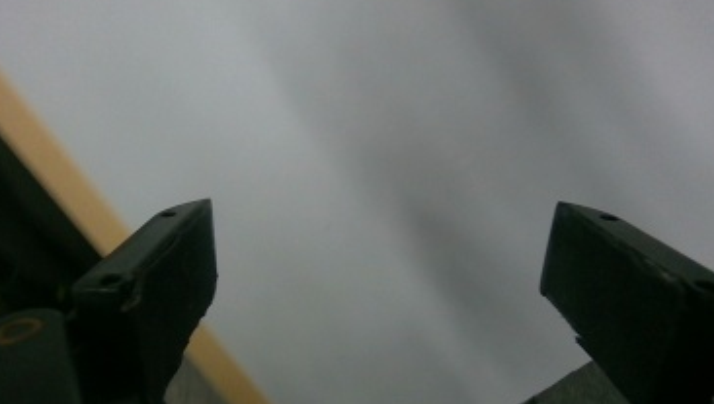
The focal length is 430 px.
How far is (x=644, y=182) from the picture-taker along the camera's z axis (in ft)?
0.59

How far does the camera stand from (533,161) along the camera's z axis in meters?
0.18

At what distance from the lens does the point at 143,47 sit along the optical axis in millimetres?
181

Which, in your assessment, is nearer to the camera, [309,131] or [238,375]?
[309,131]

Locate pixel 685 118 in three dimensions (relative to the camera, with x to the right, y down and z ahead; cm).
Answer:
(13.1, -3.4, 17.5)

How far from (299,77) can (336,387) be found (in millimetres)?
146

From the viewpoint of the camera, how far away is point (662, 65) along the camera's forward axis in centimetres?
17.2

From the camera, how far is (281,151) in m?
0.19

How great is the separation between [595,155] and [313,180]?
119mm

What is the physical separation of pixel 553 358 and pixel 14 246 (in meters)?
0.32

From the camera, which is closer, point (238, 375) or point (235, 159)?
point (235, 159)

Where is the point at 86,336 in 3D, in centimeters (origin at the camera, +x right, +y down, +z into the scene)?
(-4.1, 2.1, 6.3)

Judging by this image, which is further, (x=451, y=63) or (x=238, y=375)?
(x=238, y=375)

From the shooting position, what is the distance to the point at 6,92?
19.8 cm

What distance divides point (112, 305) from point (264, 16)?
0.487 feet

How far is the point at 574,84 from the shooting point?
6.90 inches

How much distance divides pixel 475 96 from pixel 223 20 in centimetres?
11.1

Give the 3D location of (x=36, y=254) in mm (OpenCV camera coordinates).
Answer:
(-212, 35, 267)

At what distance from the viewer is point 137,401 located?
66 millimetres

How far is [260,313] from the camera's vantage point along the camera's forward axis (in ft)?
0.65

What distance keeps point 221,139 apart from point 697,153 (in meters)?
0.20
